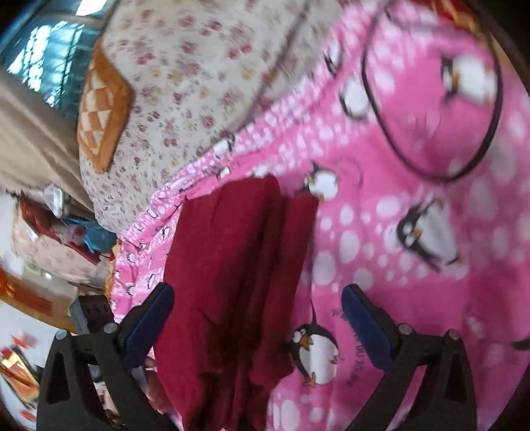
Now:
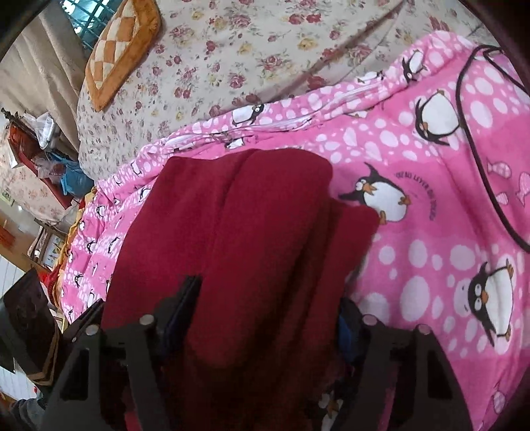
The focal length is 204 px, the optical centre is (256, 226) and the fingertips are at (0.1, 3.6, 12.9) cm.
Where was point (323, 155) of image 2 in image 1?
[283, 164]
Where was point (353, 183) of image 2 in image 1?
[302, 179]
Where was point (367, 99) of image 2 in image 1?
[307, 102]
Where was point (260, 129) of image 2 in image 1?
[238, 156]
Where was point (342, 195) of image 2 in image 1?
[296, 191]
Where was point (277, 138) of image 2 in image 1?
[252, 160]
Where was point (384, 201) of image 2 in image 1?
[323, 185]
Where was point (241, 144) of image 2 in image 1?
[229, 171]
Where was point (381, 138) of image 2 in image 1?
[321, 134]
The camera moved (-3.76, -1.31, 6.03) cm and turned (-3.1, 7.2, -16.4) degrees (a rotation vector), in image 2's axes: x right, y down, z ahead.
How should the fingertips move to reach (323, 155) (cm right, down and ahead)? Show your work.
In image 1: (283, 164)
Lens distortion: small
With the camera's turn undone = (283, 164) rotated by (3.1, -7.2, 16.4) degrees = (276, 159)
Shift in x = 276 − 323 = -47 px
Pixels from centre = 276 − 256 = 20 px
Depth = (focal length × move right − pixels from centre × move ahead) ÷ shift = (204 × (-3.76) − 20 × 6.03) ÷ (-47) = (-767.04 − 120.6) ÷ (-47) = -887.64 ÷ (-47) = 18.9 cm
Right of the camera ≈ 6.8 cm
Down from the camera ≈ -7.2 cm
Offset = (right, down, depth) − fingertips = (6.8, -7.2, 18.9) − (0.1, 3.6, 12.9) = (6.7, -10.8, 6.0) cm
Between the fingers? no
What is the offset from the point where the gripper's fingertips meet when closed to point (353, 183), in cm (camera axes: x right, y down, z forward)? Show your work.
In image 1: (302, 179)
Lens distortion: too large to triangulate
Depth ≈ 13.7 cm
Right of the camera ≈ 7.3 cm
Down from the camera ≈ -3.2 cm
Offset = (right, down, depth) − fingertips = (7.3, -3.2, 13.7) − (0.1, 3.6, 12.9) = (7.2, -6.8, 0.8) cm
Between the fingers? no
